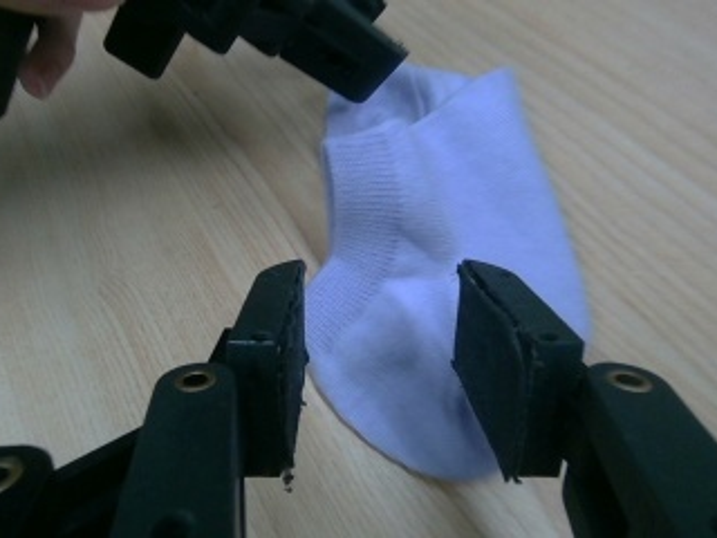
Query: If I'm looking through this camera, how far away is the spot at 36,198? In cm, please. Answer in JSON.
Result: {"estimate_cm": 17.6}
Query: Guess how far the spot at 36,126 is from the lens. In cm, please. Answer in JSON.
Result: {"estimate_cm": 19.7}
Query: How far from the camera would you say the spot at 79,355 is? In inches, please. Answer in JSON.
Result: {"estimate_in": 5.6}
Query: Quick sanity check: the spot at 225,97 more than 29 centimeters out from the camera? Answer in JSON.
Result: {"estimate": false}
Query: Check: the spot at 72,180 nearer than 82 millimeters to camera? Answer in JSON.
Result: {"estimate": false}
